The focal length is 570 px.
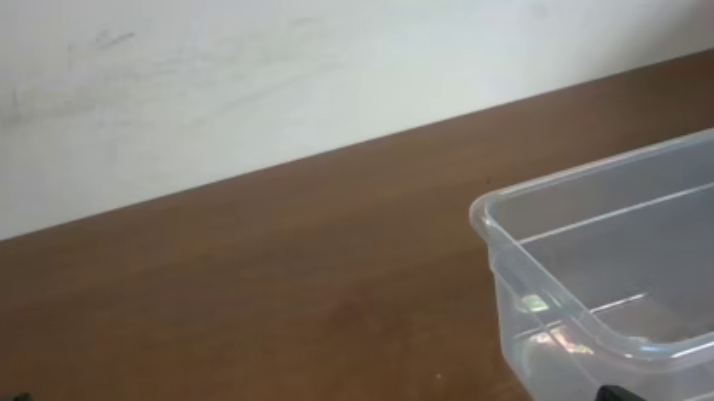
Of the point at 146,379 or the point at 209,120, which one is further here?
the point at 209,120

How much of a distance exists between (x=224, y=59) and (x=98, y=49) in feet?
0.396

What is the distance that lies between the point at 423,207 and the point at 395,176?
0.230 feet

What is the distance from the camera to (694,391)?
221 mm

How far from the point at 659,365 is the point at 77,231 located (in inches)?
21.03

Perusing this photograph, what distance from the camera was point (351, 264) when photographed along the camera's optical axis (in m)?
0.436

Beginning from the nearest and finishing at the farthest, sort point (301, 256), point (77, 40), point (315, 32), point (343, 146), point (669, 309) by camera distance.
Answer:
1. point (669, 309)
2. point (301, 256)
3. point (77, 40)
4. point (315, 32)
5. point (343, 146)

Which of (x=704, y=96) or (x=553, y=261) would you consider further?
(x=704, y=96)

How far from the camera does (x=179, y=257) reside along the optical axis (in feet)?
1.594

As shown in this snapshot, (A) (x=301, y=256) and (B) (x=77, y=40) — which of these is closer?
(A) (x=301, y=256)

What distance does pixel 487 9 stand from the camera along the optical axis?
2.055 ft

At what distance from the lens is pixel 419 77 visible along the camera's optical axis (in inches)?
24.99

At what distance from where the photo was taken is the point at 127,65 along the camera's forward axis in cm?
54.2

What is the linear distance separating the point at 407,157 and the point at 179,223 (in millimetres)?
241

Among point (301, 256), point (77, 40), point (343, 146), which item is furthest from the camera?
point (343, 146)

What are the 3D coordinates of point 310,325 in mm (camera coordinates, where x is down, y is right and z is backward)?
(85, -32, -380)

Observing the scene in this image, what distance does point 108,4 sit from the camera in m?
0.517

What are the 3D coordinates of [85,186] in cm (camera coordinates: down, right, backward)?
(-1.5, -28.6, -57.6)

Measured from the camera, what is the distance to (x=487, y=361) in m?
0.329

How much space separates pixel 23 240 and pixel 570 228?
0.525 m

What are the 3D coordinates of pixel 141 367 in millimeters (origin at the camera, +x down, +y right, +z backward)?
(112, -145, -367)

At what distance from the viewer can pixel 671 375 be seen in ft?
0.697

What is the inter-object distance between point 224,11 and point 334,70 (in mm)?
127
